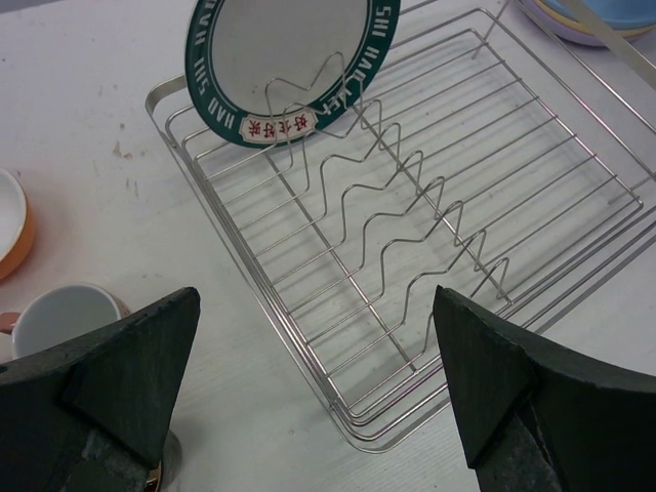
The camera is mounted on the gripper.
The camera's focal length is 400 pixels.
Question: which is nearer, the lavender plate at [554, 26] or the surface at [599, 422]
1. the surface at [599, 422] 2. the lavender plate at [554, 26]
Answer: 1

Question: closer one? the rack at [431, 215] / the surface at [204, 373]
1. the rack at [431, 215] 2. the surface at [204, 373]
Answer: 2

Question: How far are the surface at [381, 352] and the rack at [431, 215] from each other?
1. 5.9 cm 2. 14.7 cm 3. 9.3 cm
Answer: 2

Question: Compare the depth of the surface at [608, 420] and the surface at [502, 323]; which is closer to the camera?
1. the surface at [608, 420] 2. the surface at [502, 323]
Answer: 1

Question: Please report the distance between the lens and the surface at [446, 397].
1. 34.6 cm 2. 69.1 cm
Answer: 1

